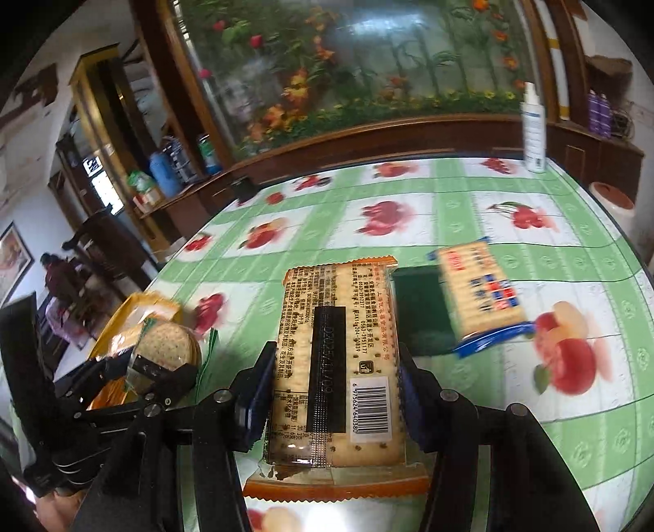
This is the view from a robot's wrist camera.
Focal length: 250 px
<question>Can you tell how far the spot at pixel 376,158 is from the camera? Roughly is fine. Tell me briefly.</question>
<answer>The distance from the camera to the spot at pixel 376,158 is 109 centimetres.</answer>
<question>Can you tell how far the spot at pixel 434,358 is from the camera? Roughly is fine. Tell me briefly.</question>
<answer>The distance from the camera to the spot at pixel 434,358 is 18 centimetres.</answer>
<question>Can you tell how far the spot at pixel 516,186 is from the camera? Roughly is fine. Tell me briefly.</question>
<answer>The distance from the camera to the spot at pixel 516,186 is 31 centimetres.</answer>
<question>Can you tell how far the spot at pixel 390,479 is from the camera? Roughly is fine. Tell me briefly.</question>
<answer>The distance from the camera to the spot at pixel 390,479 is 6 centimetres.</answer>
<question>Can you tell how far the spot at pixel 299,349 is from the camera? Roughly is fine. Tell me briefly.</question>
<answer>The distance from the camera to the spot at pixel 299,349 is 11 centimetres.</answer>
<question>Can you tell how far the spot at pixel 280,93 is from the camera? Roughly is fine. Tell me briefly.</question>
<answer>The distance from the camera to the spot at pixel 280,93 is 98 centimetres.</answer>
